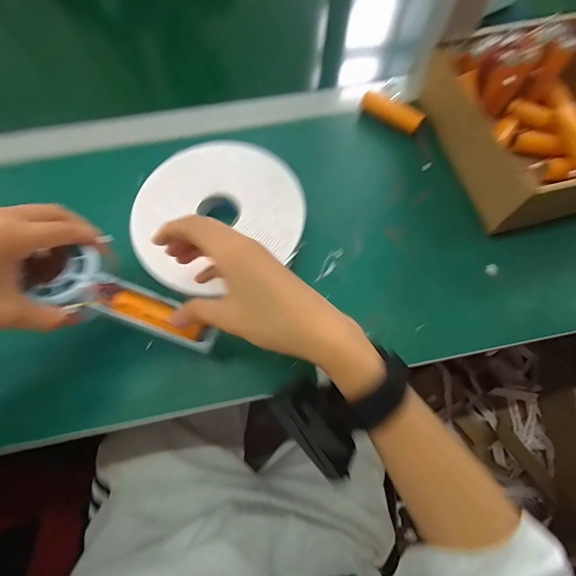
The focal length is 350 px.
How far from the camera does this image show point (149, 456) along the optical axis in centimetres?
42.3

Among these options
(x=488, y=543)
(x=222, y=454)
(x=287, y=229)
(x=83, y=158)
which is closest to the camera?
(x=488, y=543)

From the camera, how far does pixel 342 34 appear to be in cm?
67.4

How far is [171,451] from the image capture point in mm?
425

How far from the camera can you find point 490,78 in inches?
13.84

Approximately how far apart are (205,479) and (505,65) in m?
0.542

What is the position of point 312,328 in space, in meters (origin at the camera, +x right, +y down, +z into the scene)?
(0.014, 0.024, 0.205)

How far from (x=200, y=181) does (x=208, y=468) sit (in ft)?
1.103

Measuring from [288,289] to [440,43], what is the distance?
0.327 metres

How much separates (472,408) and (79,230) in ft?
2.568

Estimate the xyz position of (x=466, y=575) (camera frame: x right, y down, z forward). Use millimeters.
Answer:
(104, 167, 202)

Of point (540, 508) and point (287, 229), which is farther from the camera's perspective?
point (540, 508)

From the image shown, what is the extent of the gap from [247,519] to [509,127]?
1.662 feet

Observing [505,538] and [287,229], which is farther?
[287,229]

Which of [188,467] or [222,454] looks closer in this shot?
[188,467]

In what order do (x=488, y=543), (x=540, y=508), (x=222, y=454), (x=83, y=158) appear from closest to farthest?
1. (x=488, y=543)
2. (x=83, y=158)
3. (x=222, y=454)
4. (x=540, y=508)

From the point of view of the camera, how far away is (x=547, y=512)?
2.188 ft

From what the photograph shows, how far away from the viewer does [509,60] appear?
13.25 inches

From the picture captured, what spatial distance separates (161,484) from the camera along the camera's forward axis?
40.4 cm

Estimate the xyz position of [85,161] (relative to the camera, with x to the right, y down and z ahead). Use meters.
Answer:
(-0.230, -0.143, 0.393)

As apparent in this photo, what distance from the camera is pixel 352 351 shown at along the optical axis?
0.207 meters

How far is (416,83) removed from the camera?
0.404 meters

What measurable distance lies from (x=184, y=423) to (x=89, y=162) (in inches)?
12.87
